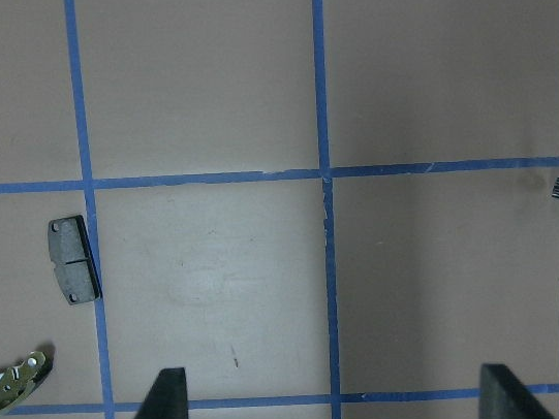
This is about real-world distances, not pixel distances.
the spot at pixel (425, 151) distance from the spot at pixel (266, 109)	6.4 in
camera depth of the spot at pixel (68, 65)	18.7 in
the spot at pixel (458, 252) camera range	19.0 in
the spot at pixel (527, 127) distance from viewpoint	18.3 in
